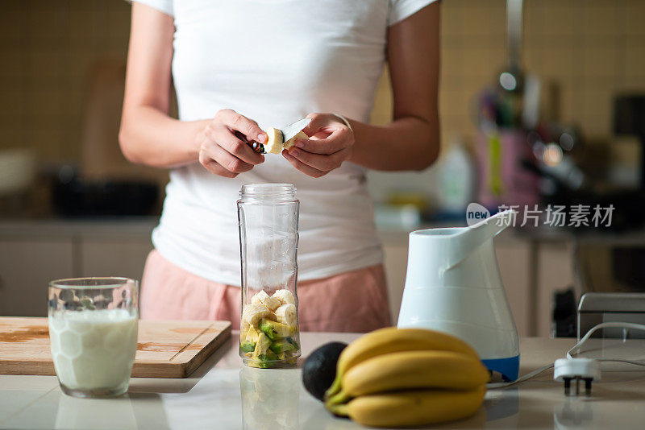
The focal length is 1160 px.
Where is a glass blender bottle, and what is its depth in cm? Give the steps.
Pixel: (269, 274)
Edges: (268, 183), (269, 365)
Size in the image = √((269 - 268)² + (365 - 183)²) = 182 px
Real size ≈ 21.2 cm
Distance = focal length × real size / size in the image = 1160 × 21.2 / 182 = 135.1 cm
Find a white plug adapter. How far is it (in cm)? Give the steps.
Pixel: (576, 373)
Edges: (553, 372), (599, 374)
Size in the image = √((599 - 553)² + (374 - 372)²) = 46 px
Real size ≈ 4.9 cm
Distance = focal length × real size / size in the image = 1160 × 4.9 / 46 = 123.6 cm
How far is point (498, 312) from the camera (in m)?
1.25
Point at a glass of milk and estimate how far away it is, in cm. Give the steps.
Pixel: (93, 334)
Edges: (93, 278), (93, 396)
Size in the image = 396 - 278 = 118 px
Real size ≈ 12.3 cm
Distance = focal length × real size / size in the image = 1160 × 12.3 / 118 = 120.9 cm
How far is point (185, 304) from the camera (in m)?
1.64
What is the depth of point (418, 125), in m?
1.69
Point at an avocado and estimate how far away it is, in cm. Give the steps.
Pixel: (322, 369)
Edges: (310, 393), (333, 342)
Size in the image = √((333 - 310)² + (393 - 342)²) = 56 px
Real size ≈ 5.7 cm
Distance = focal length × real size / size in the image = 1160 × 5.7 / 56 = 118.1 cm
